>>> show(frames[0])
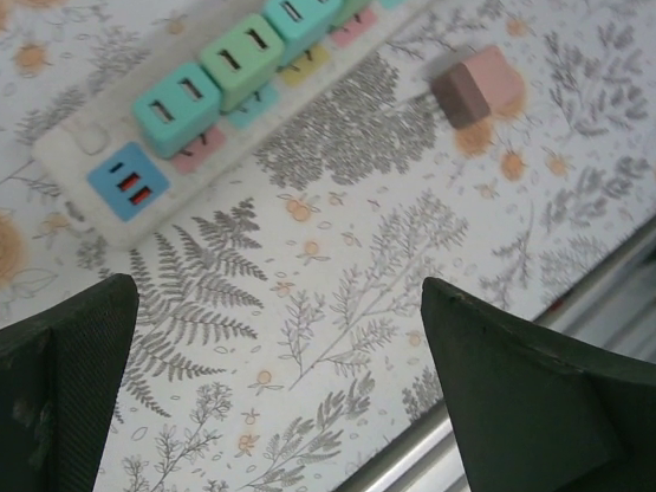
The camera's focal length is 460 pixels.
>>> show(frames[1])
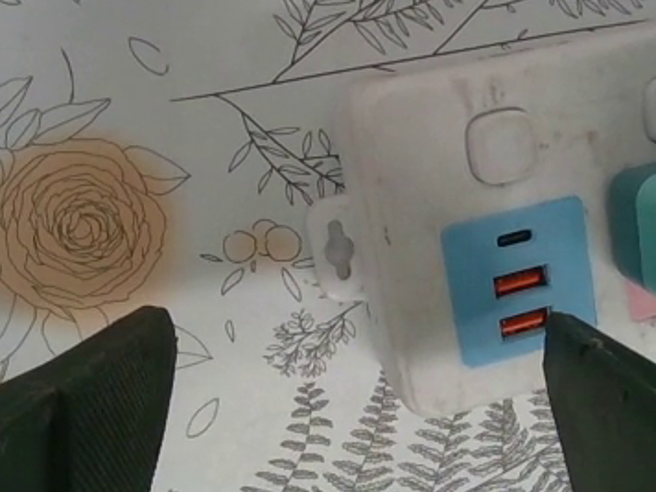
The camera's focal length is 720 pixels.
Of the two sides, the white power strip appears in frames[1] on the right.
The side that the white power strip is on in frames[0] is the left.
